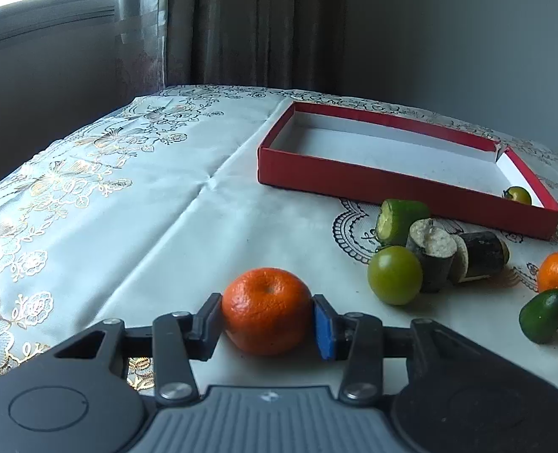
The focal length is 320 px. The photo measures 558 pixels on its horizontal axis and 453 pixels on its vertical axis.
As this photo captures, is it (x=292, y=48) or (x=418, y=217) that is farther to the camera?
(x=292, y=48)

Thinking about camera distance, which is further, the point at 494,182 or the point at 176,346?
the point at 494,182

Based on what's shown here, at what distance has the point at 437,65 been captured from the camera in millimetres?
982

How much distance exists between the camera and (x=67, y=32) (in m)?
0.537

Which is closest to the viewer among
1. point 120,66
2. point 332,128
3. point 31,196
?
point 31,196

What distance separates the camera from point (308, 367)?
5.58 inches

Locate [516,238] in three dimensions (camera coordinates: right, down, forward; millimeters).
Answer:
(231, 12, 242)

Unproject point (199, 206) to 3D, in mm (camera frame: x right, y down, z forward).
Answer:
(-64, -16, 249)

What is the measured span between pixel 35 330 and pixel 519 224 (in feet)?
1.278

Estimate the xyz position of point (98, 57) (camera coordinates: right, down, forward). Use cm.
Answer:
(-46.5, -44.1, 63.4)

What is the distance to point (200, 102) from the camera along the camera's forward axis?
0.495m

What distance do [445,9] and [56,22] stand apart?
49.71 inches

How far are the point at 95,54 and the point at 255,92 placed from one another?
18.62 inches

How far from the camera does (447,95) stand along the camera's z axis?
1021 mm

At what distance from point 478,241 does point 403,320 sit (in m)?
0.076

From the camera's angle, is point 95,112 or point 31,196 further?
point 95,112

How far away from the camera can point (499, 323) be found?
6.41 inches

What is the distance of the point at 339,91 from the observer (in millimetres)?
1279

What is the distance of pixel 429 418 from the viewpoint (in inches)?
1.89

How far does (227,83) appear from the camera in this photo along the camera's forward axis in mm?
785

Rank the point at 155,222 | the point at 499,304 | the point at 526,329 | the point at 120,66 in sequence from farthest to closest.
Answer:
the point at 120,66, the point at 155,222, the point at 499,304, the point at 526,329

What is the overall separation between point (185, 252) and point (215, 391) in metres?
0.153

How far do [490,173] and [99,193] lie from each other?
46.0 centimetres
